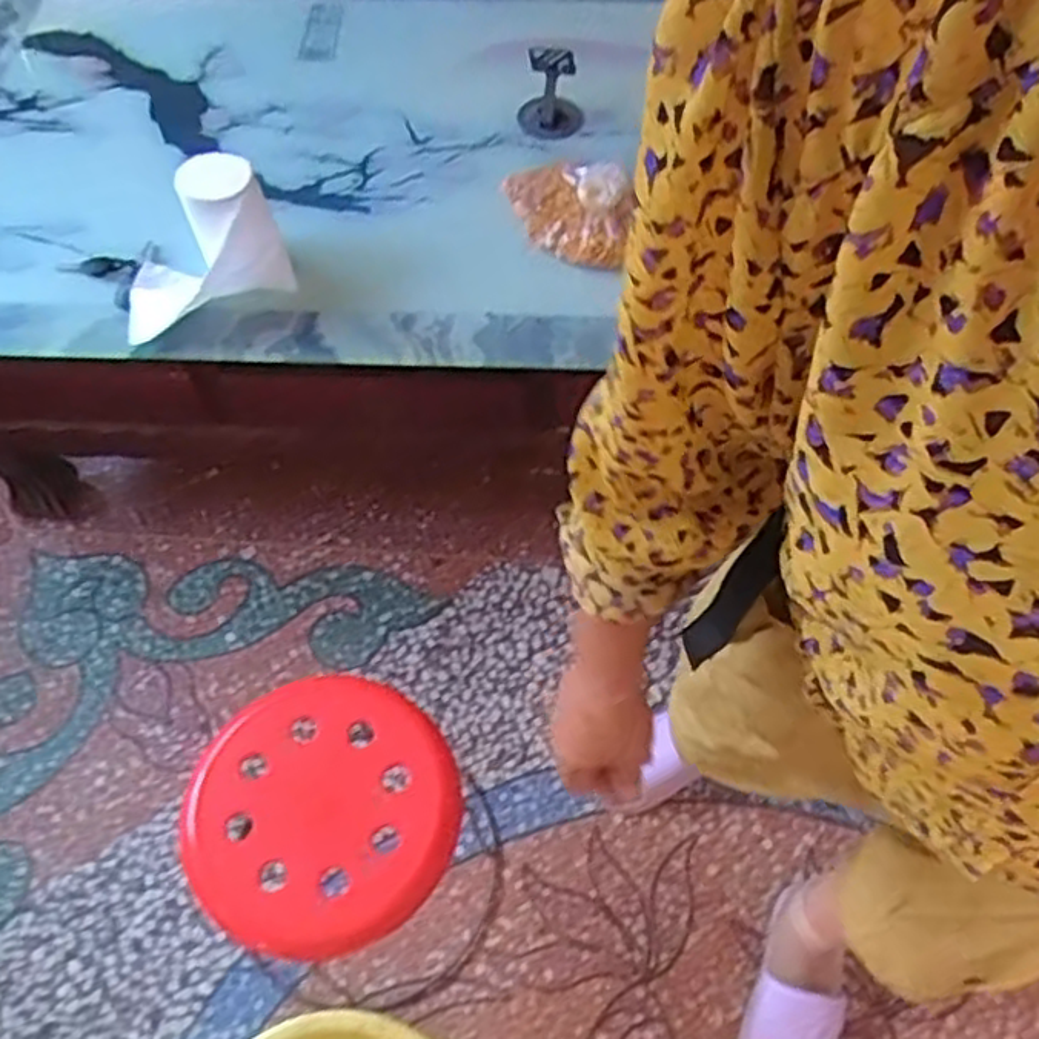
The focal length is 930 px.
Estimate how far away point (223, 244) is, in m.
1.011
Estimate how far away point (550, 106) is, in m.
1.203
